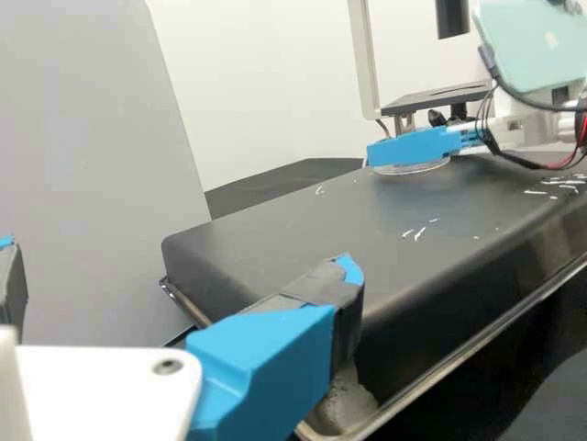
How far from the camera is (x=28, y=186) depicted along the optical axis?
28.3cm

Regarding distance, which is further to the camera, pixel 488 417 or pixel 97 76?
pixel 97 76

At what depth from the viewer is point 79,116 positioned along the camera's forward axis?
0.300 m

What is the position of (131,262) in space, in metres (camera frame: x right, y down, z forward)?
(-0.128, 0.033, 0.331)

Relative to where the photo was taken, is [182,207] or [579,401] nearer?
[579,401]

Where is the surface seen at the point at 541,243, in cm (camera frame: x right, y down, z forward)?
(12.3, 1.0, 20.5)

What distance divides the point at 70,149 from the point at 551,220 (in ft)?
1.010

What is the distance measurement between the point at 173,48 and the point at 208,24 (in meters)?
0.087

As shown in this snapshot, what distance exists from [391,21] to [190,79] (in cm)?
38.2

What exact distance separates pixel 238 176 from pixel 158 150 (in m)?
0.525

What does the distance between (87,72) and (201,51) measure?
0.532m

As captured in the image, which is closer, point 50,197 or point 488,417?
point 488,417

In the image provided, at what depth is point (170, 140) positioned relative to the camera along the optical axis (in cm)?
34.4

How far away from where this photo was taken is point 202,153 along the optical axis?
0.811 metres

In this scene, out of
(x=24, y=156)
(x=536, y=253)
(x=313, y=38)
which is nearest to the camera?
(x=536, y=253)

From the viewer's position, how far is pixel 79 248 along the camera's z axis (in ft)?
1.003

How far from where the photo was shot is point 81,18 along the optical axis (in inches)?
11.71

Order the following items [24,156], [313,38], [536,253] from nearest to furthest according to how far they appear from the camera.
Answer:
[536,253]
[24,156]
[313,38]

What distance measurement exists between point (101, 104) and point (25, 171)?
7.1 centimetres

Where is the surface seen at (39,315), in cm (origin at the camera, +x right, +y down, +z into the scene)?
(-17.7, 6.6, 29.3)

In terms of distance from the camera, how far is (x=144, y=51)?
32.8cm

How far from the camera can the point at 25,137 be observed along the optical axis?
280 mm

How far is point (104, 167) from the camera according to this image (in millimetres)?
312
